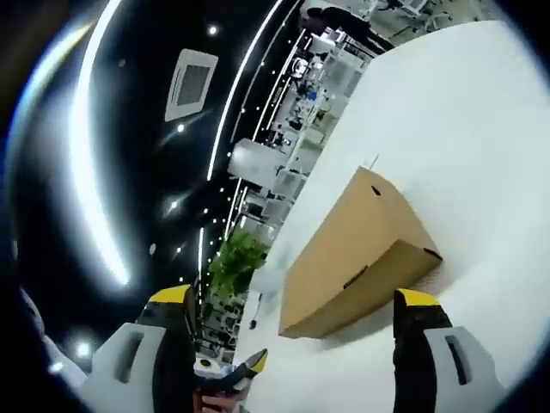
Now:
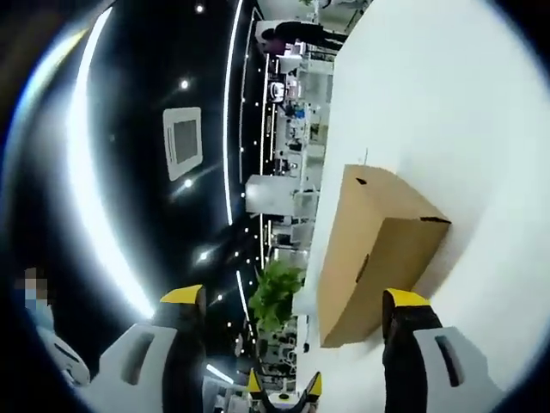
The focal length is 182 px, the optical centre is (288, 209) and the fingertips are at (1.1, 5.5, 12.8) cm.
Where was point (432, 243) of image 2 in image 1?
[423, 271]
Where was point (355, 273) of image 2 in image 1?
[345, 278]
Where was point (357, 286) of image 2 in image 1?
[342, 291]
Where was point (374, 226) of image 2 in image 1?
[382, 241]
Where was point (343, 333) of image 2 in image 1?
[306, 327]
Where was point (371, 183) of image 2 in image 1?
[384, 196]
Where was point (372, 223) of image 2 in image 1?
[380, 237]
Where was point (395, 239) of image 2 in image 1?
[397, 259]
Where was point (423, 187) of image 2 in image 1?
[424, 216]
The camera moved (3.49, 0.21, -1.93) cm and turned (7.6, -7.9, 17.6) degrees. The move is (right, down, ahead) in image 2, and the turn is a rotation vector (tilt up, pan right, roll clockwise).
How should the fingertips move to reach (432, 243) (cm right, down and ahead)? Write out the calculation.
Same point in image 1: (423, 271)
Lens distortion: too large to triangulate
Depth by eye ≈ 14.5 cm
Right of the camera ≈ 15.3 cm
Down from the camera ≈ 3.5 cm
From the fingertips = (right, down, depth) - fingertips = (15.3, 3.5, 14.5) - (1.1, 5.5, 12.8) = (14.2, -2.0, 1.7) cm
Between the fingers? no
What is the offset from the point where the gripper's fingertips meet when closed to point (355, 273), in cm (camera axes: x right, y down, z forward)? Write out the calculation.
Same point in image 1: (345, 278)
Lens distortion: small
Without the rotation = (345, 278) rotated by (-7.6, 7.9, -17.6) degrees = (403, 285)
Parallax in x = 403 - 355 = 48 px
Pixels from centre = 403 - 288 = 115 px
Depth = (focal length * move right - pixels from centre * move ahead) / parallax = (182 * 3.49 - 115 * (-1.93)) / 48 = (635.18 - (-221.95)) / 48 = 857.13 / 48 = 17.9 cm
Right of the camera ≈ 7.3 cm
Down from the camera ≈ 6.9 cm
From the fingertips = (right, down, depth) - fingertips = (7.3, 6.9, 17.9) - (1.1, 5.5, 12.8) = (6.2, 1.4, 5.1) cm
Between the fingers? no
